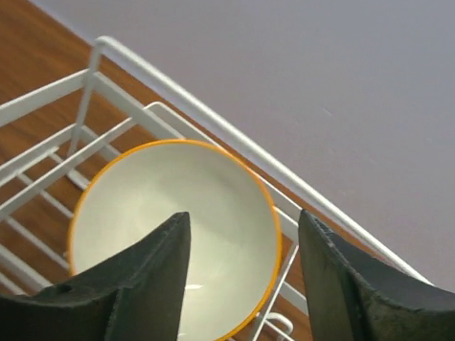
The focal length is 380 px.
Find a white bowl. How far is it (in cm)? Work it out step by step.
Location: (166, 177)
Endpoints: (97, 173), (266, 298)
Span in pixels = sqrt((266 - 97)**2 + (298 - 173)**2) = 210 px
Physical span ~ 11.0 cm
Distance from the camera = focal length * physical span / span in pixels = 380 * 11.0 / 210 = 19.9 cm
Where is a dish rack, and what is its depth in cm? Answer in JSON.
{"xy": [157, 118], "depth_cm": 24.3}
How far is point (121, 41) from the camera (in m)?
0.41
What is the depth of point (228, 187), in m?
0.22
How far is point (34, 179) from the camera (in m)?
0.29
